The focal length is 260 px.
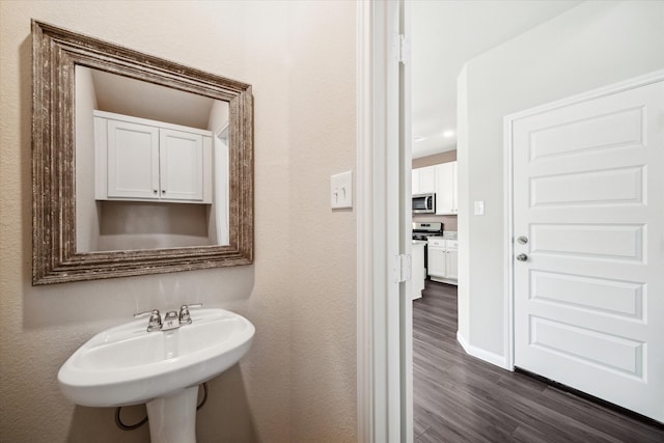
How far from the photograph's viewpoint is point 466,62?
92.7 inches

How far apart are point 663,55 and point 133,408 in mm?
3055

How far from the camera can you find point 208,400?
110 cm

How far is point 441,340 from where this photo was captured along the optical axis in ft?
8.42

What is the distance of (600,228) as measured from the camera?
5.43 ft

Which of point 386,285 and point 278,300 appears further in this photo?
point 278,300

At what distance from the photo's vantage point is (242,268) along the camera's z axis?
118 centimetres

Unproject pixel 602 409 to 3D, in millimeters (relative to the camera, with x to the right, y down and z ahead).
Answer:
(1698, 1180, 1622)

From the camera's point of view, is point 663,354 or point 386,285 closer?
point 386,285

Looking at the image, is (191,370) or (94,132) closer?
(191,370)

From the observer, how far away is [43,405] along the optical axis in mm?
834

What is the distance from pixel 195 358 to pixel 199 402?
0.53 meters

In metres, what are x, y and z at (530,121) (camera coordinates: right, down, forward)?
(1.49, -0.75, 1.94)

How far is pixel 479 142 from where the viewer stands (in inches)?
89.0

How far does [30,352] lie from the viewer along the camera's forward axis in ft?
2.70

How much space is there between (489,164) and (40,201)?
2670mm

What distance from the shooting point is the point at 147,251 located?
99cm

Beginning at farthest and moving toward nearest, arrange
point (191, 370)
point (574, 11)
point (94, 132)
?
point (574, 11)
point (94, 132)
point (191, 370)

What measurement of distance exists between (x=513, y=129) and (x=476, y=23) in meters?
0.82

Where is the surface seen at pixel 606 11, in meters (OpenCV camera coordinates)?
(1.71, -1.30, 1.60)

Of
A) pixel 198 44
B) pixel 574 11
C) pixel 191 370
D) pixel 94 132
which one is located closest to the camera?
pixel 191 370

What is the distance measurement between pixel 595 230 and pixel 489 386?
1.28 metres

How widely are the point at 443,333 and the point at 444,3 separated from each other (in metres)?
2.86
